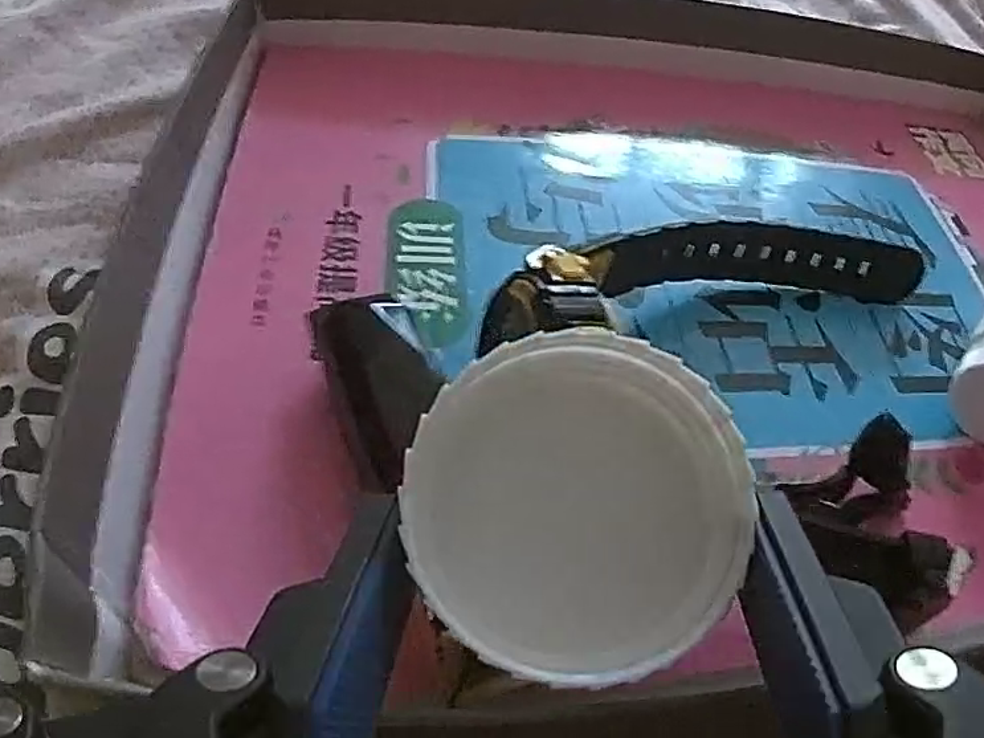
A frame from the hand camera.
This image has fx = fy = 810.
Ignoring the half of the frame that the part of the shallow grey box at (178,200) is missing from, which half remains to look at, right or left?
Options: right | left
Answer:
left
Taking max over x of the image's centre point and the shallow grey box at (178,200), which would be picked, the centre or the object?
Options: the centre | the object
Answer:
the centre
